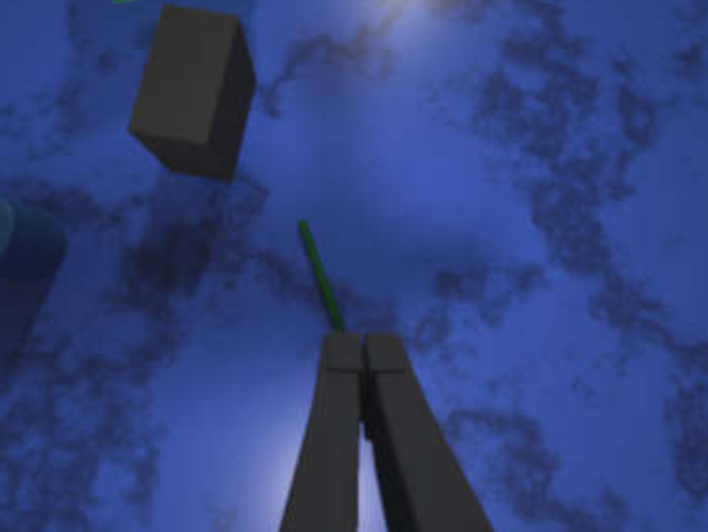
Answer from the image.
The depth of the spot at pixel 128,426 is 18.1 cm.
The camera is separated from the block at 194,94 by 16.2 cm.
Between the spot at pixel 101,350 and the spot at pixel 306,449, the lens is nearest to the spot at pixel 306,449.
